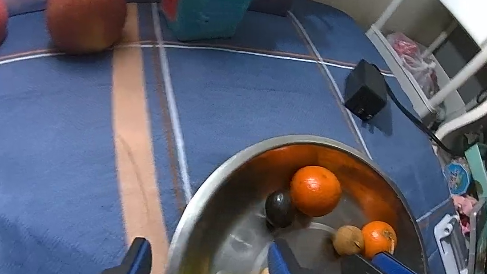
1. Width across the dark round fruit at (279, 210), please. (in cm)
2.1 cm
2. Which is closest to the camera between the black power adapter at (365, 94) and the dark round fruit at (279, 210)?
the dark round fruit
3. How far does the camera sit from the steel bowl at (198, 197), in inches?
6.2 in
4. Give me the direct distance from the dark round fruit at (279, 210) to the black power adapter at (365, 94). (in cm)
17.9 cm
